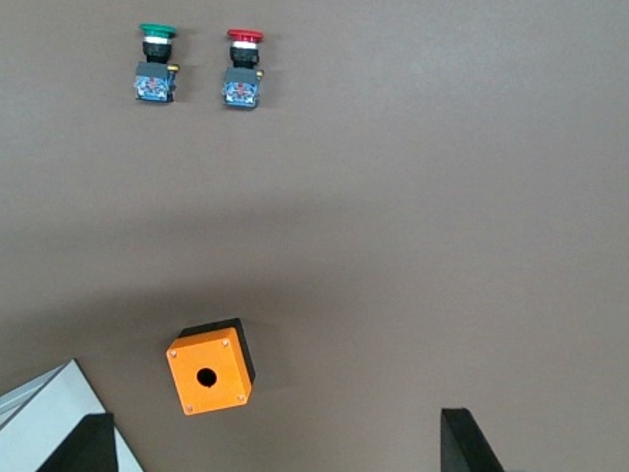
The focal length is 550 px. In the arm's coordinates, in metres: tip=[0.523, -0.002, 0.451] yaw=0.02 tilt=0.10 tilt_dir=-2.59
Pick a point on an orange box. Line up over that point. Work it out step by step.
Orange box: at (208, 358)
Where the gripper would land: (335, 204)
Error right in the image ~ -0.135 m
Error up in the image ~ -0.156 m
Image right, in the arm's axes = (cos(yaw), sin(yaw)) = (cos(0.02), sin(0.02)) = (1.000, 0.020)
Image up, in the arm's axes = (-sin(yaw), cos(yaw)) = (-0.020, 1.000)
Move = error right * image right + error up * image up = -0.135 * (1.000, 0.020) + (-0.156) * (-0.020, 1.000) = (-0.132, -0.159) m
Target = tip + move = (0.523, -0.002) + (-0.132, -0.159) = (0.391, -0.161) m
Distance to move = sqrt((-0.132)**2 + (-0.159)**2) = 0.207 m
Lined up to begin with (within 0.02 m)? 0.207 >= 0.02, so no
